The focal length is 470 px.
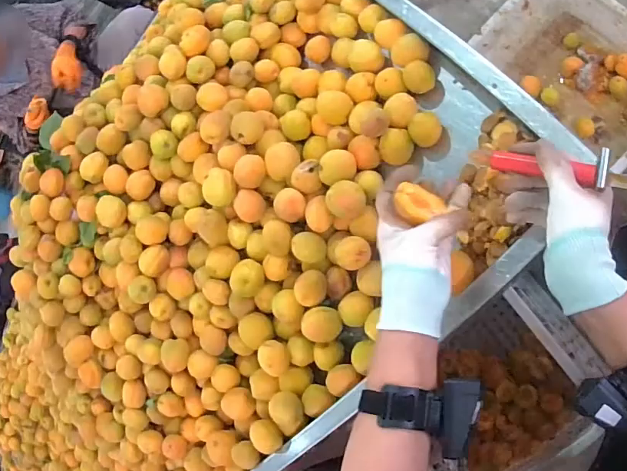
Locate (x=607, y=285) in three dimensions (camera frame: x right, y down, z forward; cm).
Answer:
(22.0, 3.8, 30.4)

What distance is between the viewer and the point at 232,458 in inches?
23.98

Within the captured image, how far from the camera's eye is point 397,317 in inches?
15.19

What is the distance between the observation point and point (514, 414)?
0.757 meters

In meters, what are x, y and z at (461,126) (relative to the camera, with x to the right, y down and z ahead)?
(0.178, -0.134, 0.545)

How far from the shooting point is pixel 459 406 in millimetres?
355

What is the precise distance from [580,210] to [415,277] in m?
0.148

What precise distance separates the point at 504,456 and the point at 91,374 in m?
0.737

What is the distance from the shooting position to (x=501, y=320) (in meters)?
0.831

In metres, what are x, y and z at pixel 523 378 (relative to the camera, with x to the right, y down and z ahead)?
(0.377, 0.264, 0.773)

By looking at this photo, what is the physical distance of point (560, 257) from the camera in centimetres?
32.7

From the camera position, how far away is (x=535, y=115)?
44.2 centimetres

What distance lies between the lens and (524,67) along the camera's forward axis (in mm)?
872

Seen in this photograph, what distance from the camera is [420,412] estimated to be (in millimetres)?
362
